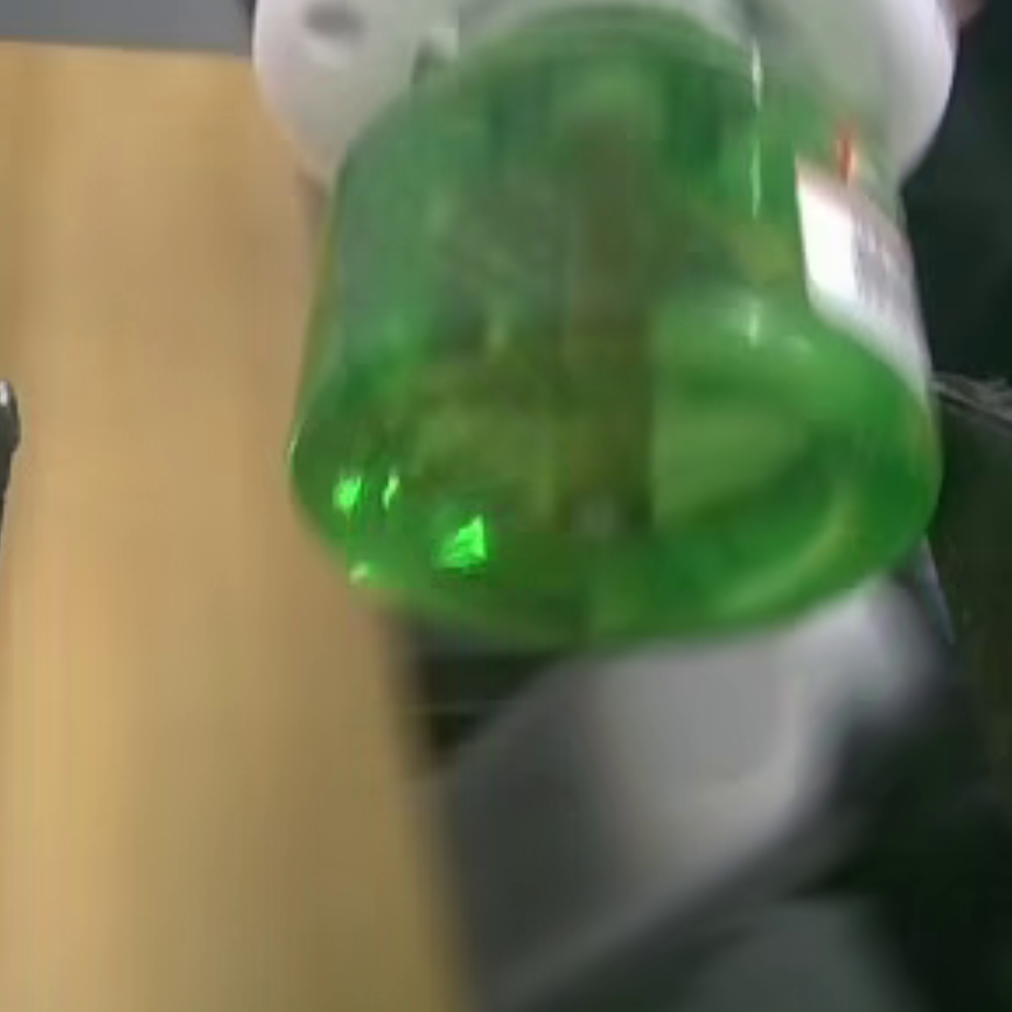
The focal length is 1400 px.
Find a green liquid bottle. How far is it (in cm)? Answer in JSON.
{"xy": [614, 386], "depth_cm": 8.7}
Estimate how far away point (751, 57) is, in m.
0.100
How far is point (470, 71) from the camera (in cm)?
10.0
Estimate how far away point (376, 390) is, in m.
0.091
